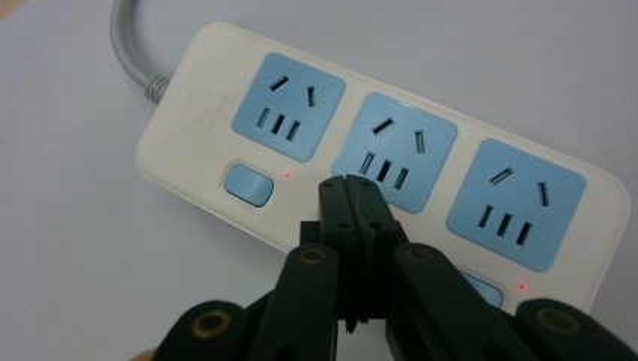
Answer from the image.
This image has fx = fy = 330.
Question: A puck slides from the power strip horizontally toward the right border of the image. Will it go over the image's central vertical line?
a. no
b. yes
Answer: b

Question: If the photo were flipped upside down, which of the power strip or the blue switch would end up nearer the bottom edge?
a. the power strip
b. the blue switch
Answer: a

